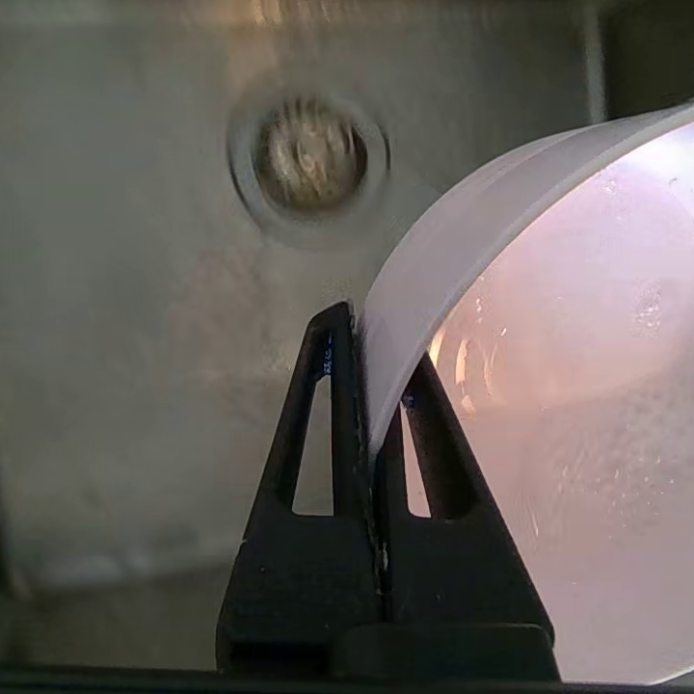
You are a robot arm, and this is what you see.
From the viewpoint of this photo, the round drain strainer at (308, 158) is 43.4 centimetres away.
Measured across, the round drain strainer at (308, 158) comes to 11.3 centimetres.
